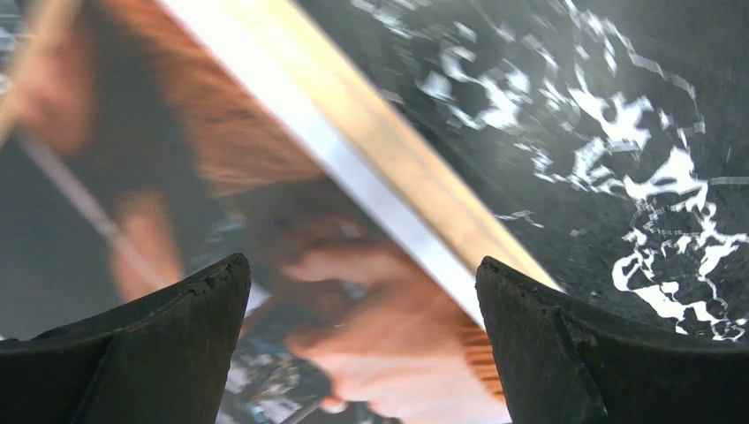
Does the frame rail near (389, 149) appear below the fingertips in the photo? no
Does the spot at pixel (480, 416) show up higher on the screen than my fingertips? no
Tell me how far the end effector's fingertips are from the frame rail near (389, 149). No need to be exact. roughly 6 cm
